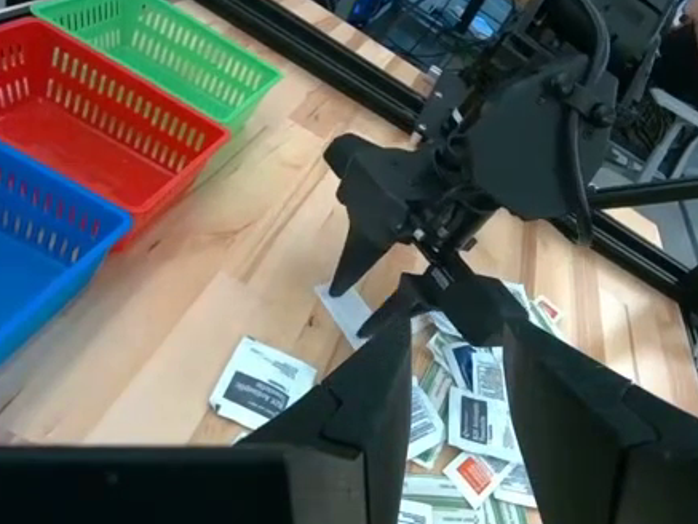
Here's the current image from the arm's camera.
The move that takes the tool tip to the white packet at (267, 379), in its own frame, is 10 centimetres left, 13 centimetres down and 18 centimetres forward.
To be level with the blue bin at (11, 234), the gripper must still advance 19 centimetres.
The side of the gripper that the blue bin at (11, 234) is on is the left.
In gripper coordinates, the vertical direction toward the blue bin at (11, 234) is down.
